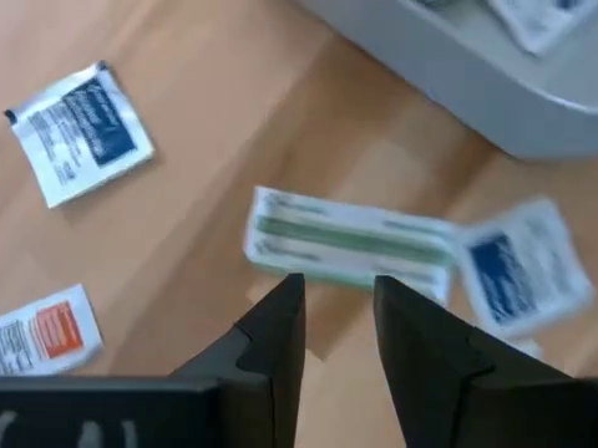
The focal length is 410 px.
Let's figure out how wide the blue-printed packet seen at (76, 126) is. Answer in inches. Answer: approx. 2.0 in
What's the depth to the blue-printed packet seen at (76, 126), in inches? Answer: approx. 6.9 in
